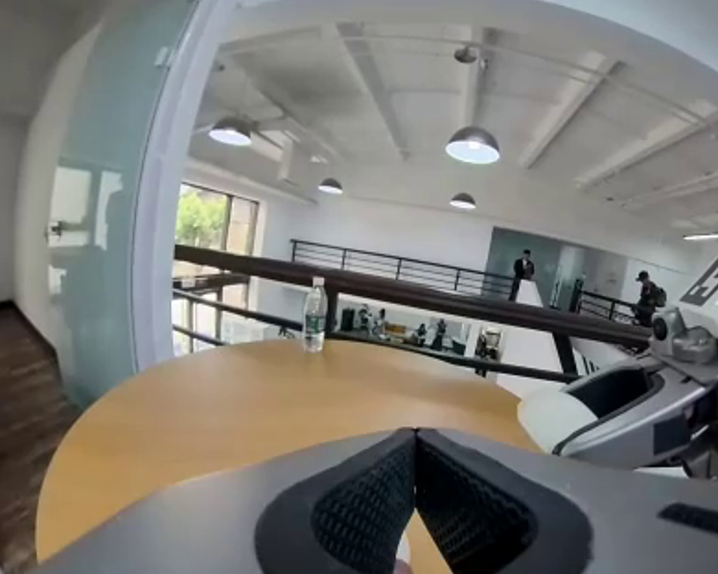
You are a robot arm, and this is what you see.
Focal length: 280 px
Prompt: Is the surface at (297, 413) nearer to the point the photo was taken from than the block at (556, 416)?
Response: No.

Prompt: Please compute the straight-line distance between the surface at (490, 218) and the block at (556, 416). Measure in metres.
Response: ~6.628 metres.

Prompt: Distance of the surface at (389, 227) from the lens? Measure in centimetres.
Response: ~666.2 centimetres.

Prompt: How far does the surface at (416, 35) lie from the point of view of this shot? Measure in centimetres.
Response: ~228.5 centimetres.

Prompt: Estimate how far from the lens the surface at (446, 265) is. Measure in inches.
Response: ~247.7 inches.

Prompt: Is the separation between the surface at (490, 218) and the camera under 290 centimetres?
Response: No.

